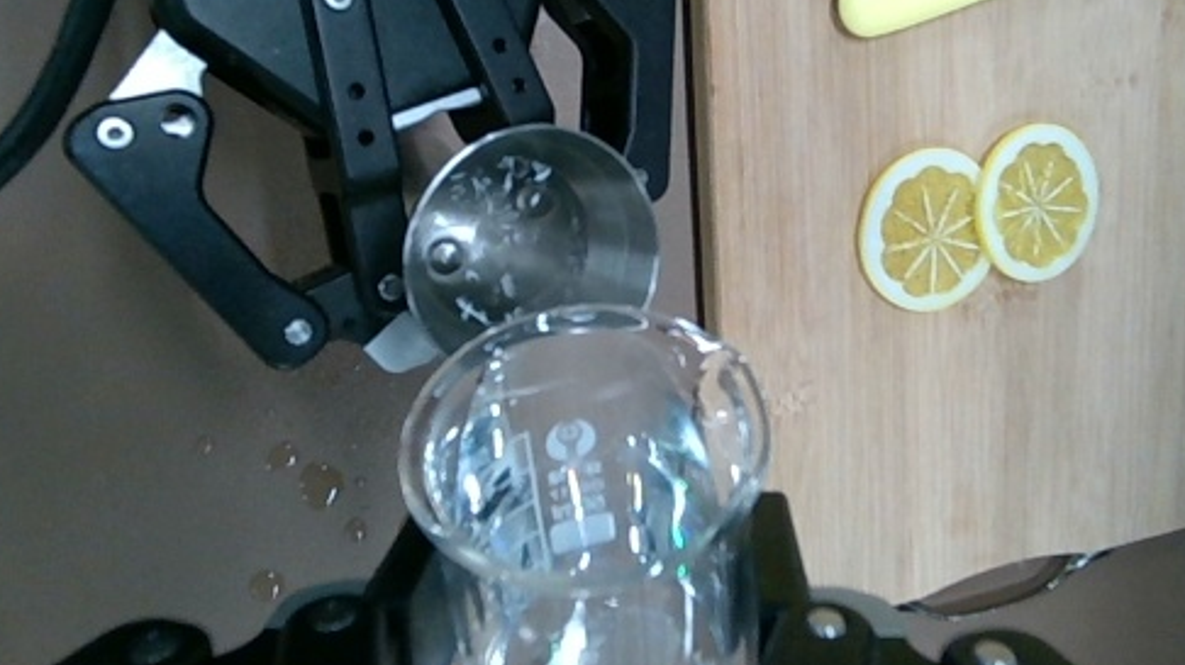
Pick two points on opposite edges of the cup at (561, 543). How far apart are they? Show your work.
Physical size ≈ 4.5 cm
Edge pixels: (435, 543), (744, 543)
Size in the image = 744 − 435 = 309 px
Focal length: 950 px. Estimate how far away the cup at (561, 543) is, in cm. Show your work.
Depth = focal length × physical size ÷ size in the image = 950 × 4.5 ÷ 309 = 13.8 cm
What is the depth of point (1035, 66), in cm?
34.1
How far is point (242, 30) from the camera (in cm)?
15.8
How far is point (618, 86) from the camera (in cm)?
19.7
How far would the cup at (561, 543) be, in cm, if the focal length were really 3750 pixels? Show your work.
Depth = focal length × physical size ÷ size in the image = 3750 × 4.5 ÷ 309 = 54.6 cm
